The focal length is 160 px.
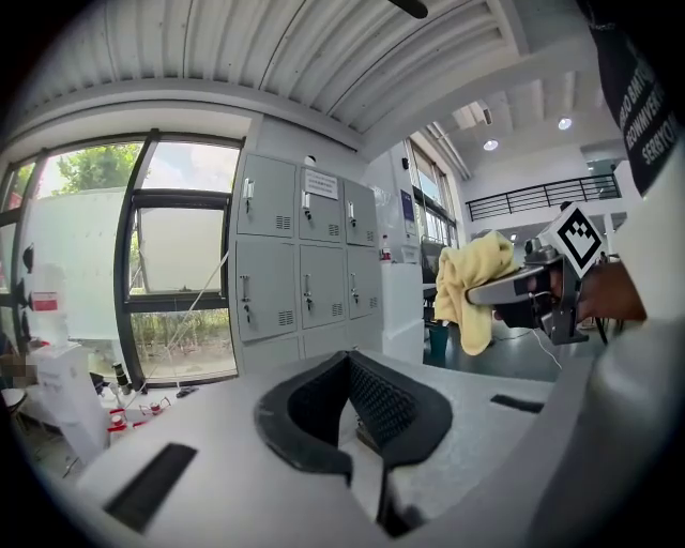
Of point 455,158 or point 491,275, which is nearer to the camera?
point 491,275

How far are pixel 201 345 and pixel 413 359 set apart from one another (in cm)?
189.7

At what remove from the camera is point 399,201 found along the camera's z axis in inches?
85.03

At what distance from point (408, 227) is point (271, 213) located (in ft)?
6.644

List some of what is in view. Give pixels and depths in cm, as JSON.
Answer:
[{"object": "cloth", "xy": [475, 264], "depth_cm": 16.6}]

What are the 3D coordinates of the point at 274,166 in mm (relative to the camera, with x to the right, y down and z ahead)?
(-362, -556, 722)

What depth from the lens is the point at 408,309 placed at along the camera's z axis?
1244mm

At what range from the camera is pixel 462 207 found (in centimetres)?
476.4

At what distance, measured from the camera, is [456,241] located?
4.611 m

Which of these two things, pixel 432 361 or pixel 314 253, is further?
pixel 432 361

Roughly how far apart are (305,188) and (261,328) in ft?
2.453

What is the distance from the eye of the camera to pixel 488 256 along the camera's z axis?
15.6 centimetres

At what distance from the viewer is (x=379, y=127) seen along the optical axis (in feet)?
4.808

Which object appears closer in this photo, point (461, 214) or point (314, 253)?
point (314, 253)

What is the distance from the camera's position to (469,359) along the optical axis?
54.13 inches

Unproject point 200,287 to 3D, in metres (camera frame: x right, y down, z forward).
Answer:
(-1.201, 0.127, 1.097)

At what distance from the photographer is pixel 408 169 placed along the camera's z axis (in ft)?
7.975

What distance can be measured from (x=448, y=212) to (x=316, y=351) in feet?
18.342
